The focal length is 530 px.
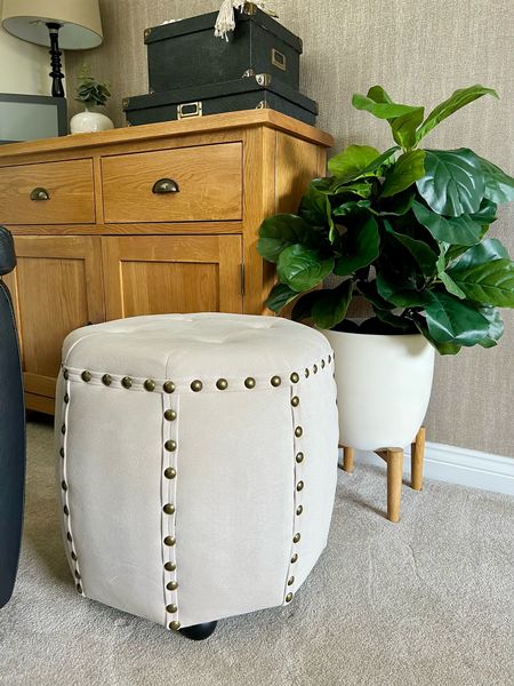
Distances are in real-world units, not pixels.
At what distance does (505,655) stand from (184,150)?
4.13 feet

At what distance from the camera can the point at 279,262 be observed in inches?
45.6

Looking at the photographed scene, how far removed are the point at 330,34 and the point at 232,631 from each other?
155 cm

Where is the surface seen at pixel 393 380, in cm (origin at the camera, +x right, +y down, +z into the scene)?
(31, 8, 119)

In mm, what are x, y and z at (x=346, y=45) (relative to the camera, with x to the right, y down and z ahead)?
(258, -857, 1515)

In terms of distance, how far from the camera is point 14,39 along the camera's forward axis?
207cm

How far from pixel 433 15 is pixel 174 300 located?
39.8 inches

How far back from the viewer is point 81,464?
0.81 metres

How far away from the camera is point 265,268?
1308 mm

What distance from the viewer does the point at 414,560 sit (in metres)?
1.10

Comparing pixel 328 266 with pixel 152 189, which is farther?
pixel 152 189

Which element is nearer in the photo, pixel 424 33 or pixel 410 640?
pixel 410 640

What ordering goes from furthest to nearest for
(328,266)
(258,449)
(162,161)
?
(162,161)
(328,266)
(258,449)

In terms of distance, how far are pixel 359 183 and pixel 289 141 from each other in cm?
29

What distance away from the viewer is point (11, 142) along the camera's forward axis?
5.94ft

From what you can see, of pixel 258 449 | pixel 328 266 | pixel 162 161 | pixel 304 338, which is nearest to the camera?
pixel 258 449

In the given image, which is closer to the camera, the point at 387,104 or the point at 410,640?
the point at 410,640

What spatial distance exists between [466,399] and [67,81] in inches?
77.8

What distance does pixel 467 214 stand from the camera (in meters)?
1.07

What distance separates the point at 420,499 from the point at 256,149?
972 millimetres

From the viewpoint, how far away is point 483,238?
1.30 meters

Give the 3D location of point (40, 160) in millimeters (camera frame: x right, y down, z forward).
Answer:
(-679, -571, 1649)

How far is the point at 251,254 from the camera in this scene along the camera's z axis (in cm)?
130
